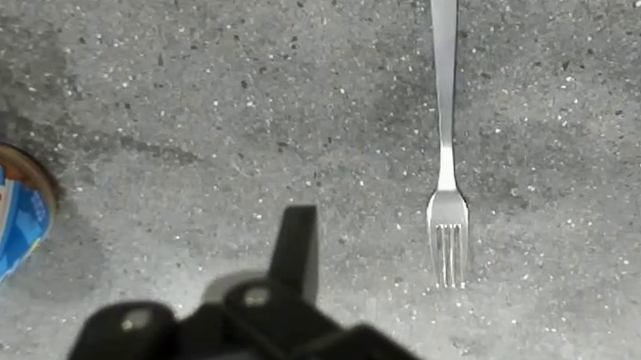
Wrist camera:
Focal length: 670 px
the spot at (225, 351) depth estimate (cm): 11
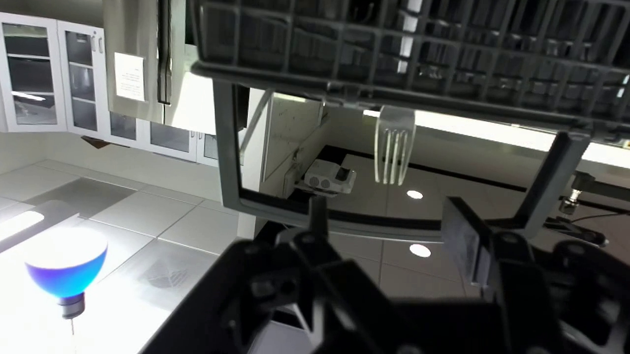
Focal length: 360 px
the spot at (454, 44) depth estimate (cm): 13
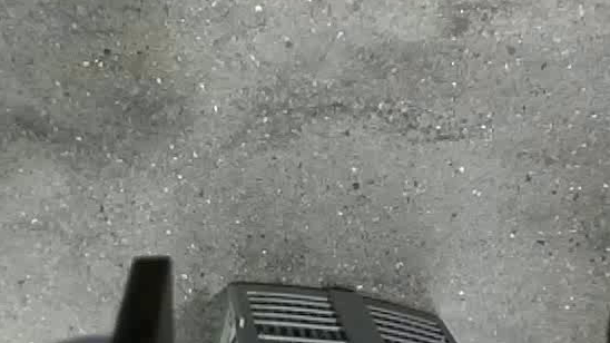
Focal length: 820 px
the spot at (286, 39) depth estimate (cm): 45
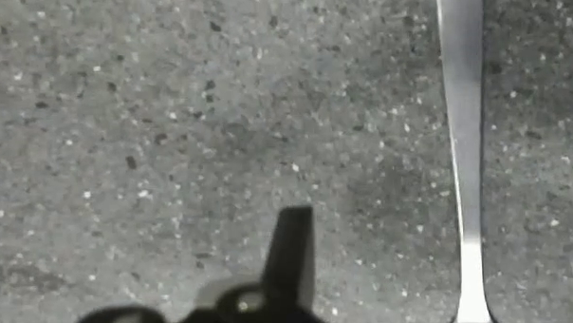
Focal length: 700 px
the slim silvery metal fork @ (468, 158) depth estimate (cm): 22
